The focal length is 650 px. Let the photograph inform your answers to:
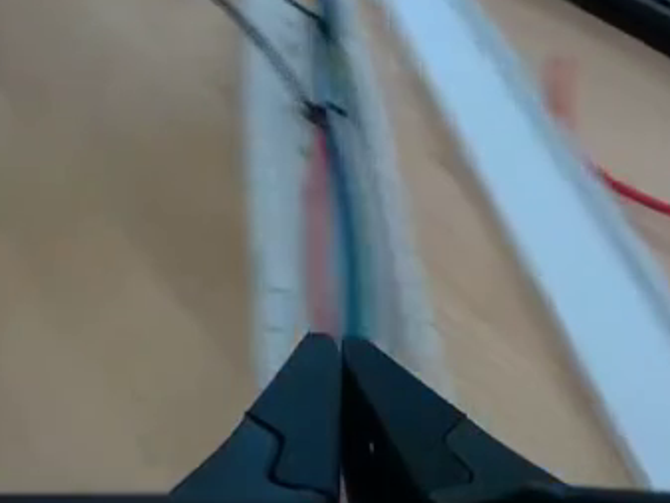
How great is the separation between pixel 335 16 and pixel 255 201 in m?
0.146

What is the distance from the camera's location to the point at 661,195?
329 mm

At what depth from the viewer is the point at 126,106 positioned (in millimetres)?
319

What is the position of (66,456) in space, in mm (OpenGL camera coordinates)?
(-93, -71, -215)

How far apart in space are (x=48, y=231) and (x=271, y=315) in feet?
0.344

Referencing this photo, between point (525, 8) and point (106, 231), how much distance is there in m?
0.296

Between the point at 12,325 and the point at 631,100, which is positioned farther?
the point at 631,100

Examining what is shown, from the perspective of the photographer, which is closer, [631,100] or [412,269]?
[412,269]

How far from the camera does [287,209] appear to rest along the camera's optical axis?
28.8 cm

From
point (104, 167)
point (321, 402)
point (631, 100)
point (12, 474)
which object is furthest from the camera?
point (631, 100)

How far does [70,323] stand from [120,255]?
3.6 centimetres

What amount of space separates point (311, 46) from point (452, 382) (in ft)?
0.664

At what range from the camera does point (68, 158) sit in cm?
29.4

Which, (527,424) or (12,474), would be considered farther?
(527,424)

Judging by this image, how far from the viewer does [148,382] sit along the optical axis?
23.6 centimetres

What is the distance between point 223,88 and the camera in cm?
33.4

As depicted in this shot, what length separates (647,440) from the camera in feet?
0.814

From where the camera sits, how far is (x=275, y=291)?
26.3 centimetres

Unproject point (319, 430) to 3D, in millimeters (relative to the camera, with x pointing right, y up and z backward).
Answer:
(-2, -20, -71)

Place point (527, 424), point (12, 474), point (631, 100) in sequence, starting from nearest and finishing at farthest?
1. point (12, 474)
2. point (527, 424)
3. point (631, 100)

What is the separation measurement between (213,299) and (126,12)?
0.204 m

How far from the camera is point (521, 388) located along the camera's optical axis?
25.7cm

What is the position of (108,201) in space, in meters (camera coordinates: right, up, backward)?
(-0.102, 0.022, -0.282)
